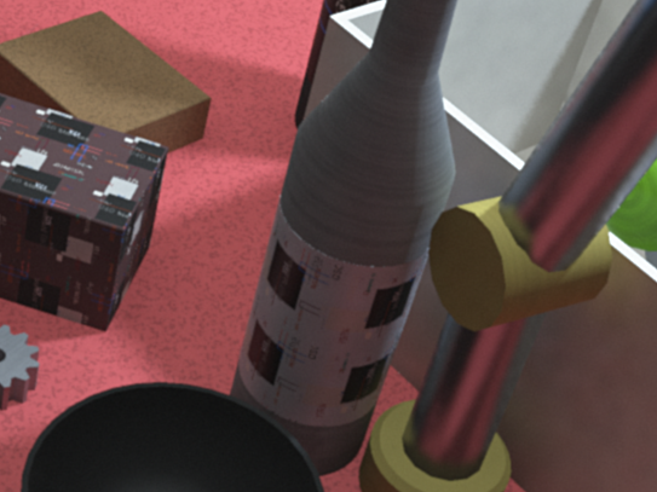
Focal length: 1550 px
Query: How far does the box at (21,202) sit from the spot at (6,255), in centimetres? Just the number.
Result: 4.0
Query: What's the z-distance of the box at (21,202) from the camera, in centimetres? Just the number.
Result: 81.1
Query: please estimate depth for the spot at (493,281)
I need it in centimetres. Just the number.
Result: 67.9
